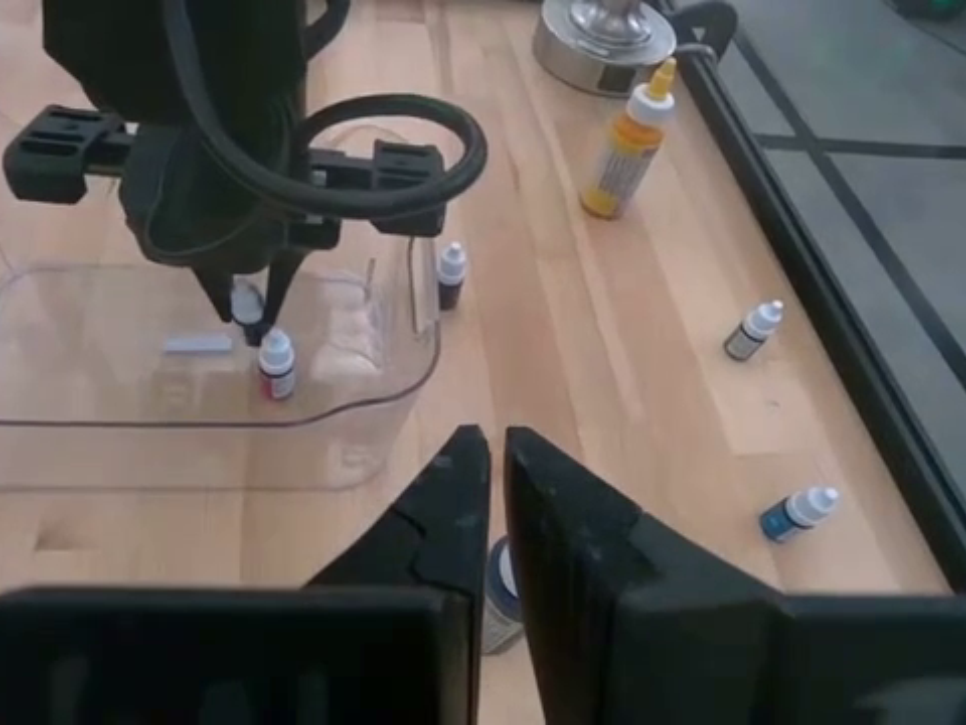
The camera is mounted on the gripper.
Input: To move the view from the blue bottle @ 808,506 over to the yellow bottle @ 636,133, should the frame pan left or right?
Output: Left
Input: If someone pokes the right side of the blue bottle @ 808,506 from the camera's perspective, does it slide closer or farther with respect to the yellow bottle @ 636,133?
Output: Closer
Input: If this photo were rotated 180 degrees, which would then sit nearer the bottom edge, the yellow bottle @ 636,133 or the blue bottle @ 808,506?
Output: The yellow bottle
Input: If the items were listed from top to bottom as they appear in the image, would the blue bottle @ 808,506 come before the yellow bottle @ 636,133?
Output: No
